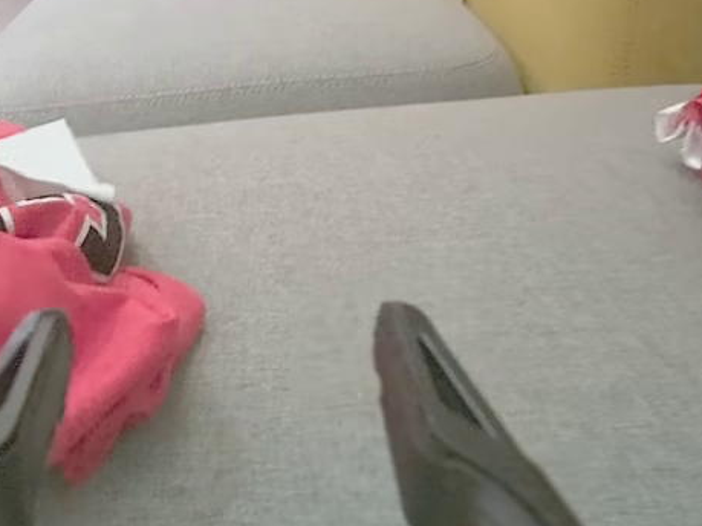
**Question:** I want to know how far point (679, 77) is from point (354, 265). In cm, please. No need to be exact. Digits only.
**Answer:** 43

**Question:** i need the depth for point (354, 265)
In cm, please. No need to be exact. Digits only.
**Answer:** 30

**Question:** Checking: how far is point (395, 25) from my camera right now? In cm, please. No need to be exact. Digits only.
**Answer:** 71

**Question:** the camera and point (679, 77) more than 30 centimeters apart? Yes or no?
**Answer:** yes

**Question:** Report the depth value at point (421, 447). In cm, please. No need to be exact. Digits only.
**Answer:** 9

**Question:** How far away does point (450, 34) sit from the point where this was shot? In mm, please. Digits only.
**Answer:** 710

